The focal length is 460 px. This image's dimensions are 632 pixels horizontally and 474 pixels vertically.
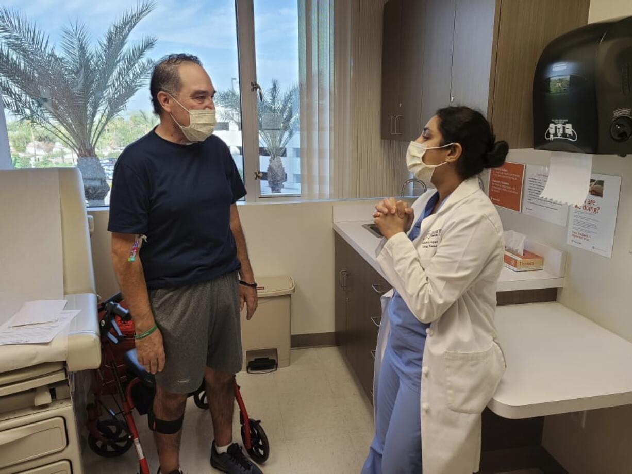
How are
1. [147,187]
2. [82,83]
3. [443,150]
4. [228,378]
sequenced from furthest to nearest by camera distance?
[82,83] > [228,378] > [147,187] > [443,150]

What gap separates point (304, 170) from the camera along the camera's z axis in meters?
2.92

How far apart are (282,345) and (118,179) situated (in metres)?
1.61

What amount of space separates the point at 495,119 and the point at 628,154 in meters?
0.43

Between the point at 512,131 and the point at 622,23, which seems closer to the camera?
the point at 622,23

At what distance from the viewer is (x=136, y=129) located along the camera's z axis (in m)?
2.77

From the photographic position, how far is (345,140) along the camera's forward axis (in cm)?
293

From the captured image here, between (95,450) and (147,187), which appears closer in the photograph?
(147,187)

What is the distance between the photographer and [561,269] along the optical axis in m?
1.77

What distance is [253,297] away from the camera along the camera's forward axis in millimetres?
1947

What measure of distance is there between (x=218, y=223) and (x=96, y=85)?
1584mm

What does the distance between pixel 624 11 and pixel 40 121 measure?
2803 mm

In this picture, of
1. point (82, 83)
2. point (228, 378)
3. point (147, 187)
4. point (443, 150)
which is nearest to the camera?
point (443, 150)

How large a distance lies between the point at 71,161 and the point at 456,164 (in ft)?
7.69

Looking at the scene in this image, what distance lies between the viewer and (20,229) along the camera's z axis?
2.03 meters

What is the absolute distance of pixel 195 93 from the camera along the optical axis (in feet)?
5.07

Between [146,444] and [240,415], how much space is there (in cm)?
50

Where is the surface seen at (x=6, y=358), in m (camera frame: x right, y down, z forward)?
(-0.96, 0.38, 1.44)

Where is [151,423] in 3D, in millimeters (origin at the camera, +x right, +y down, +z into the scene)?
(-635, 721, 1798)

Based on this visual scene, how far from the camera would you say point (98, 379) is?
2.10m

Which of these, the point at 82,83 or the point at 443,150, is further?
the point at 82,83

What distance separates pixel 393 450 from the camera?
4.43 feet

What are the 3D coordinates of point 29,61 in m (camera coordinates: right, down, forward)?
(-1.58, -0.97, 2.57)
